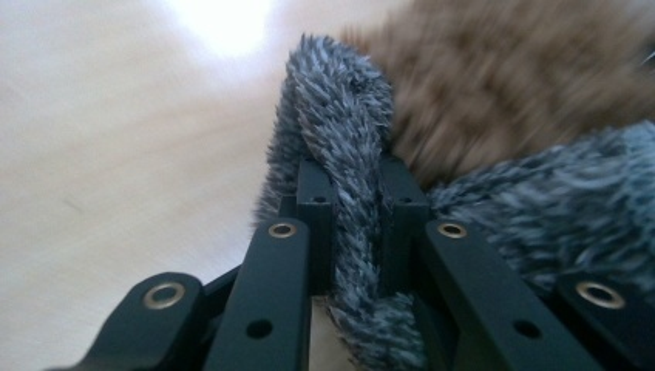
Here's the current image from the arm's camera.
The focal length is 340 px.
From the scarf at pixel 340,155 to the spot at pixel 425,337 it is 5.1 cm.
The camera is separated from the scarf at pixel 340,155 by 9.6 cm.
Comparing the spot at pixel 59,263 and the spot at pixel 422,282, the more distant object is the spot at pixel 59,263.
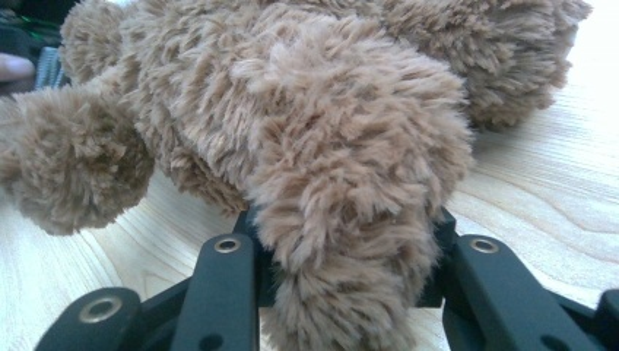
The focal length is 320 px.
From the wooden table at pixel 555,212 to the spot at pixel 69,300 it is 26.1 cm.
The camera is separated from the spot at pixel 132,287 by 18.0 cm.
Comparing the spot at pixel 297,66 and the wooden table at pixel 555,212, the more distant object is the wooden table at pixel 555,212.
